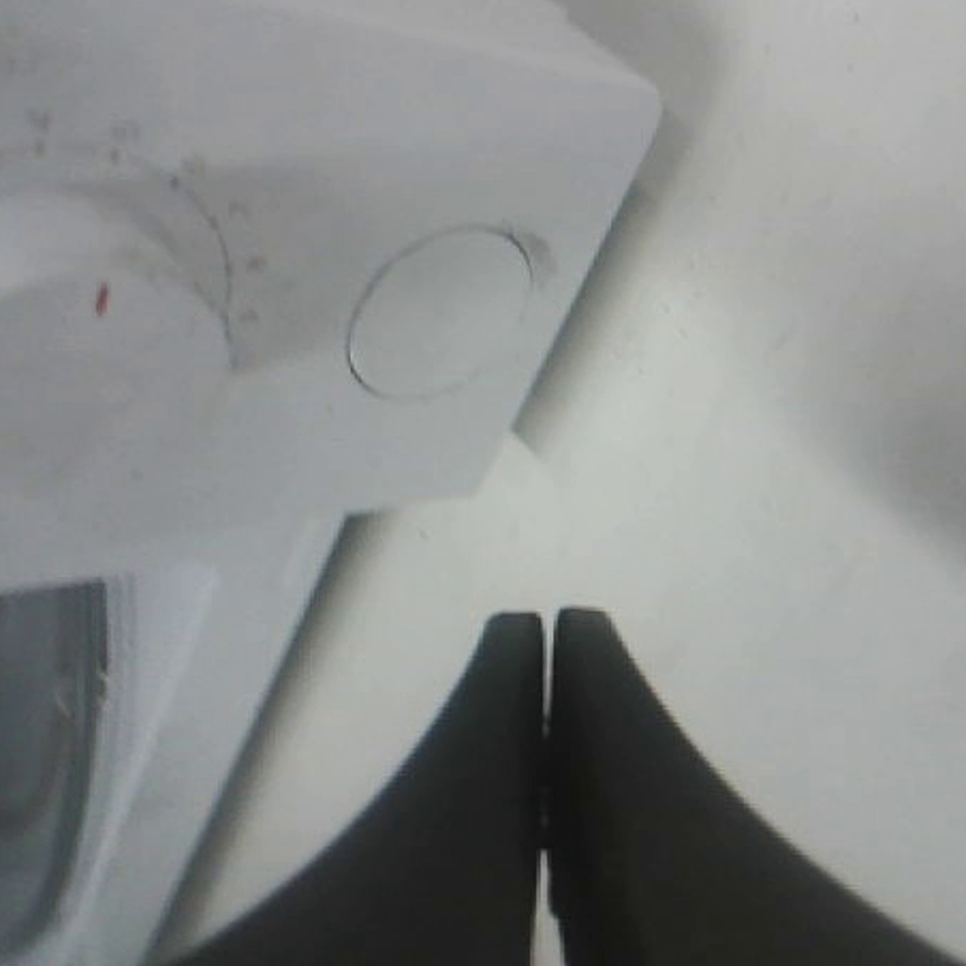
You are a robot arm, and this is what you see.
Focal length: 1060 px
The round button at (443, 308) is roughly 1.3 in across.
